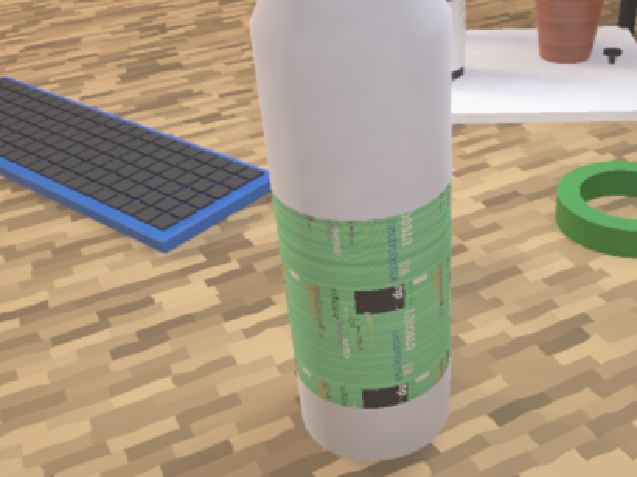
Along the viewing direction, how far away is the keyboard @ (90,160) in inches?
29.4
What distance is the cup @ (569,10) from the camera at in inches?
32.9
From the camera's point of view, is the point at (583,134) more than 60 in away? Answer yes or no.
No.
Between the keyboard @ (90,160) and the point at (67,114), how far is it in inches?
4.8
Estimate the real-world distance between the cup @ (569,10) and the point at (434,263). Use inches.
22.0
